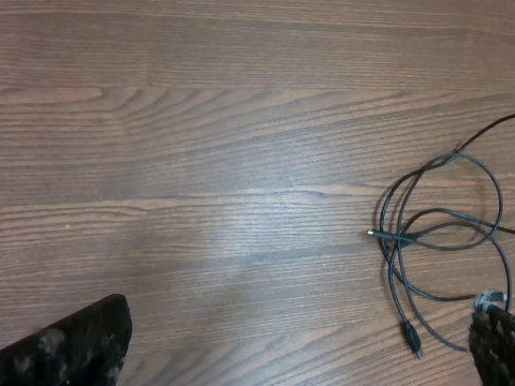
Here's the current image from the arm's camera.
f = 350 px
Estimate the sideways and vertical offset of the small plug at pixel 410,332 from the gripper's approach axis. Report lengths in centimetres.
Move 12.4 cm right and 25.6 cm down.
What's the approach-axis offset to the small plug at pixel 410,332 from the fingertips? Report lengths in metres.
It's 0.225 m.
